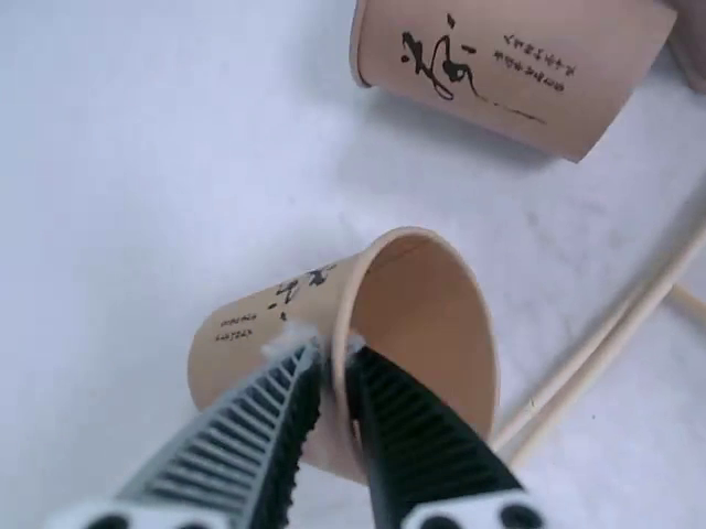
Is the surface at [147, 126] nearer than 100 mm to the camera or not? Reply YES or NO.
NO.

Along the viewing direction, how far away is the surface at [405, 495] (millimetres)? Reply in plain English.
The range from the camera to the surface at [405, 495] is 84 mm.

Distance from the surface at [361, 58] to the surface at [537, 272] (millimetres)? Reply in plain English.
Taking depth into account, the surface at [537, 272] and the surface at [361, 58] are 103 mm apart.

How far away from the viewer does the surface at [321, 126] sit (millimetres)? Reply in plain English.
Measured from the camera, the surface at [321, 126] is 223 mm away.

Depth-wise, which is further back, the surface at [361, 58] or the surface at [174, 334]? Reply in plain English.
Measured from the camera, the farther of the surface at [361, 58] and the surface at [174, 334] is the surface at [174, 334].

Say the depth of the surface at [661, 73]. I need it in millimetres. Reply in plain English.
Looking through the camera, the surface at [661, 73] is about 192 mm away.

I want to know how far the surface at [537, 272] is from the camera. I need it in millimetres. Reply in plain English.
The camera sees the surface at [537, 272] at a depth of 192 mm.

